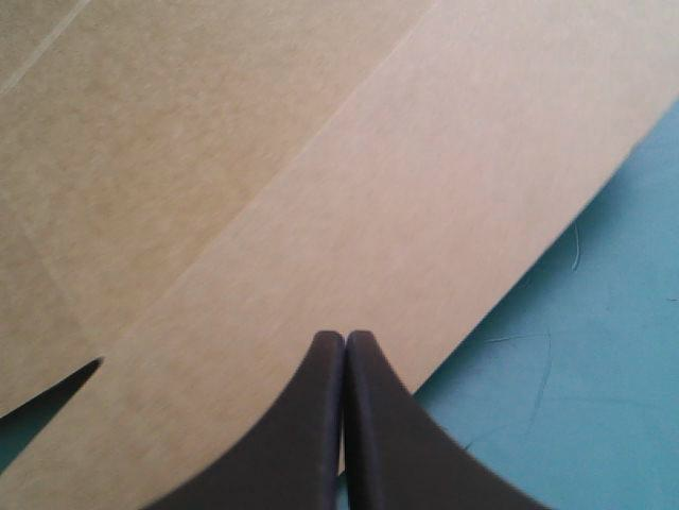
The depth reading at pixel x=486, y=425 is nine inches.
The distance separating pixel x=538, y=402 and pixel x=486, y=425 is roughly one inch.
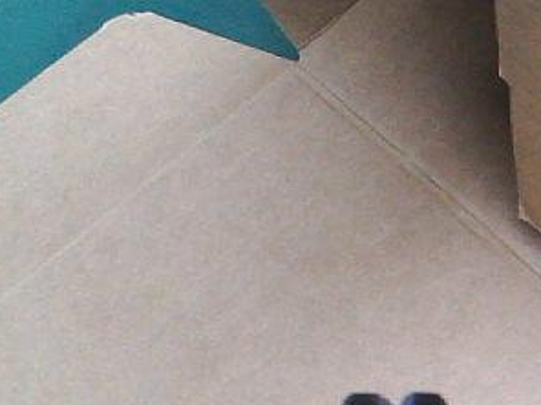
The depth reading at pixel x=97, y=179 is fifteen inches.
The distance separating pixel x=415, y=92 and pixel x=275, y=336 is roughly four inches.
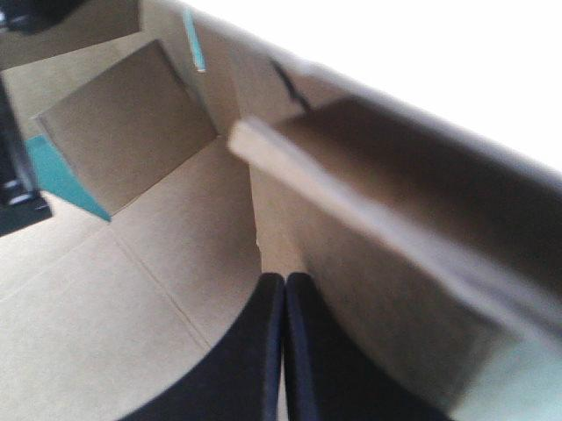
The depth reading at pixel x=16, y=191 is five inches.
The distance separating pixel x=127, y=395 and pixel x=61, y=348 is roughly two inches.
